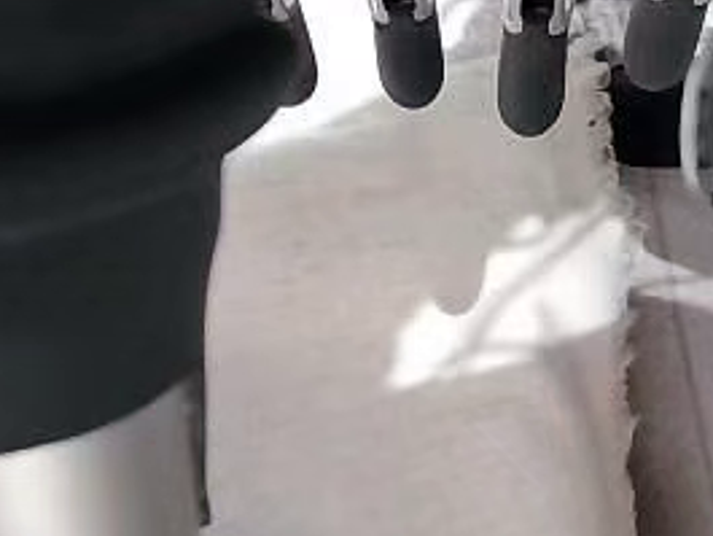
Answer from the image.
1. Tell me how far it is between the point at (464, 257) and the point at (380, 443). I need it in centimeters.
roughly 9.5 cm
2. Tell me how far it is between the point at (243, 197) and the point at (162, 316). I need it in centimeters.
roughly 27.2 cm
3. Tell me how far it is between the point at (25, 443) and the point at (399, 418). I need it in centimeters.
roughly 31.6 cm
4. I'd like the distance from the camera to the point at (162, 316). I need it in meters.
Close to 0.084 m.
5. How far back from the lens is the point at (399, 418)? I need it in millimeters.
About 391 mm.
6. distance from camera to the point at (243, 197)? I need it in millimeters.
Depth: 352 mm.
